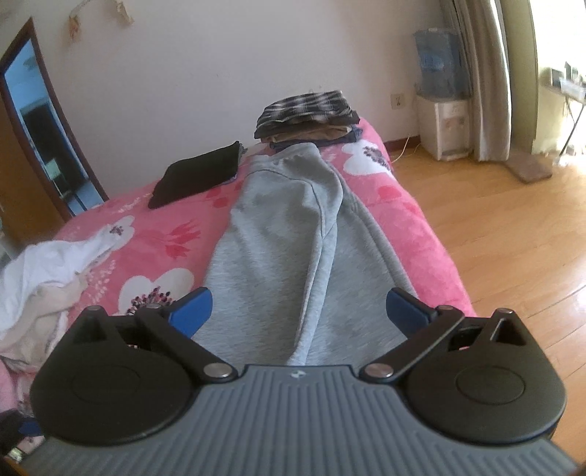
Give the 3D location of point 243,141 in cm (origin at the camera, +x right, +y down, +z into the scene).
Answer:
(-34.1, -56.0, 162.8)

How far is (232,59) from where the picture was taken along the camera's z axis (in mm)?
1319

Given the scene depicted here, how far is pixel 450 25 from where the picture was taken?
975 millimetres

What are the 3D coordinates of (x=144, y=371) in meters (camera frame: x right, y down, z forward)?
(-0.037, 0.034, 0.052)

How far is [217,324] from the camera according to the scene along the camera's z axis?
333 millimetres

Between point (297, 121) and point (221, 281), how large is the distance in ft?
1.441

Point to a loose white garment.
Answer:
[51,260]

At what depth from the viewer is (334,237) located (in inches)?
15.04

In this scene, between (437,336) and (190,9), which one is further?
(190,9)

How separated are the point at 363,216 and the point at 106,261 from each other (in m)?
0.632

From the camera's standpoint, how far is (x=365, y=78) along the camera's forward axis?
1363 millimetres

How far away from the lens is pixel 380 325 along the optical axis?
27.3 centimetres

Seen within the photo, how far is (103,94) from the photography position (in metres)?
1.394

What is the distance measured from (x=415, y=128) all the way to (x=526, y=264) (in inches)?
43.18

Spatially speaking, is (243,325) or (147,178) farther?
(147,178)

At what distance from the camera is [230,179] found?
2.336 ft

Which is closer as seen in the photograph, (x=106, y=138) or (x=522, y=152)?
(x=522, y=152)

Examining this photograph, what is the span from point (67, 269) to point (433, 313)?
30.83 inches
